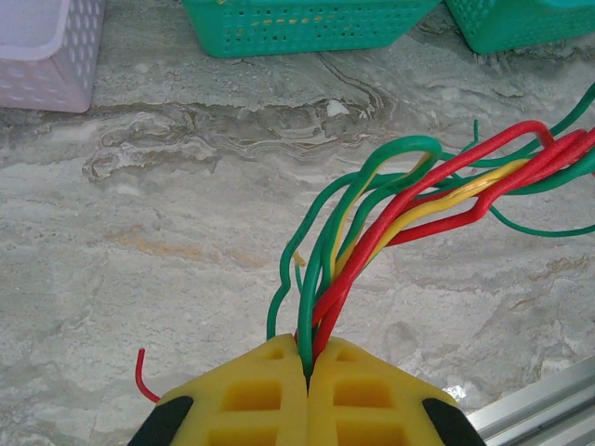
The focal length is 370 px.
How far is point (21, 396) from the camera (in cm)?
23.7
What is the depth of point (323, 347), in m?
0.083
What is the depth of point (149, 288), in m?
0.271
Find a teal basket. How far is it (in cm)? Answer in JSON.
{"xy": [234, 28], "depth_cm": 28.6}
